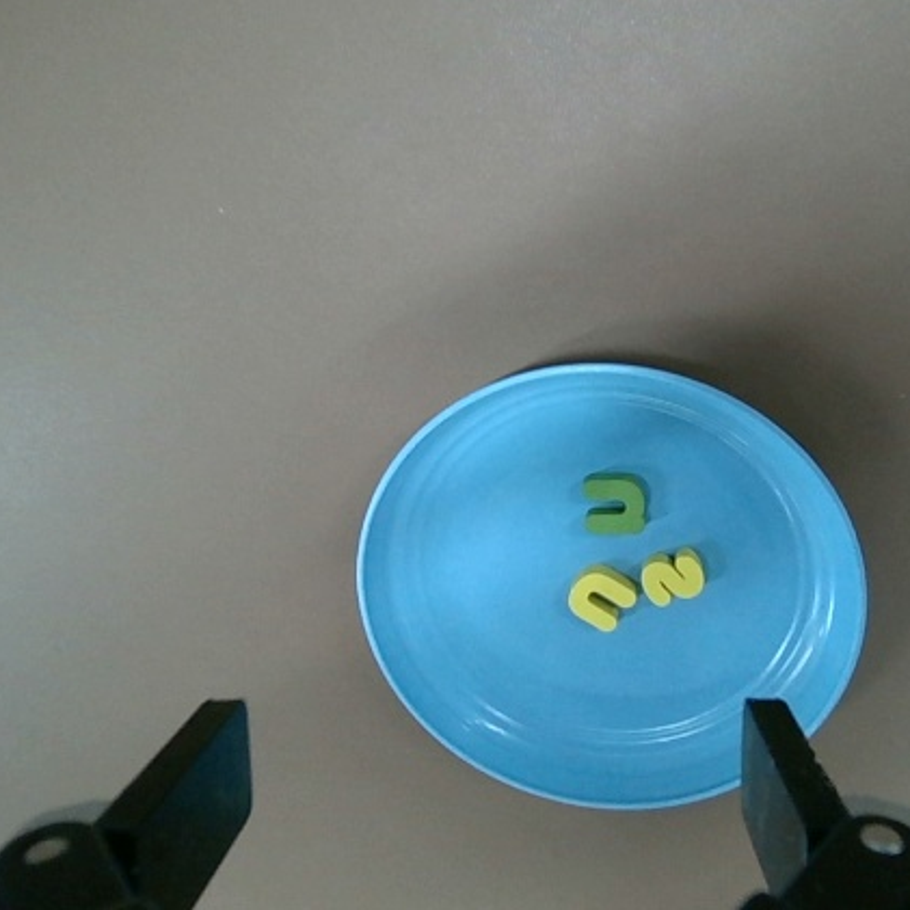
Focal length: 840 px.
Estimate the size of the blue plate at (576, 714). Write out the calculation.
Physical size ≈ 19.4 cm
Edge pixels: (359, 585), (863, 585)
Apparent size = 863 − 359 = 504 px
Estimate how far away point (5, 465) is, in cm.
36.8
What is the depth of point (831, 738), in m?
0.36
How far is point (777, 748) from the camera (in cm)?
12.9
